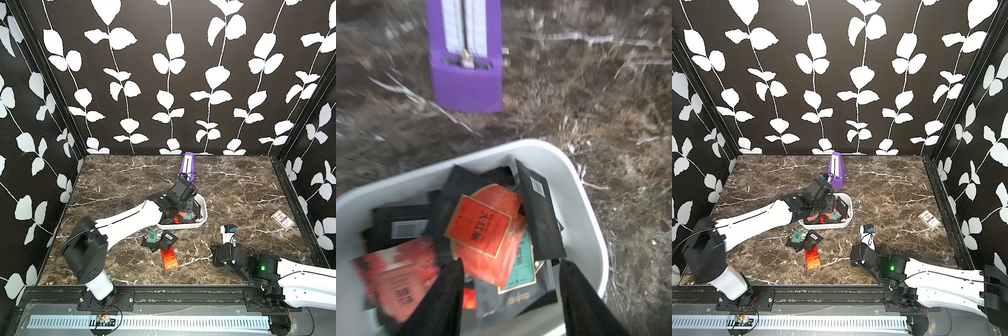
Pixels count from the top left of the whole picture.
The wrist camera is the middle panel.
sideways offset the blurred orange-red sachet at x=397, y=275 vs gripper
=> 10.7cm to the left
wrist camera vertical offset from the gripper axis to the blurred orange-red sachet at x=397, y=275
=> 7.4cm down
Is the flat card-like pack at x=479, y=225 beyond where the jaws end up after a 5cm advance along their pointing direction? Reply YES or NO.
=> YES
By how much, and which way, is the flat card-like pack at x=479, y=225 off to the side of the gripper?
=> 3.5cm to the left
How far forward until the jaws are level with the blurred orange-red sachet at x=397, y=275?
=> roughly 4.7cm
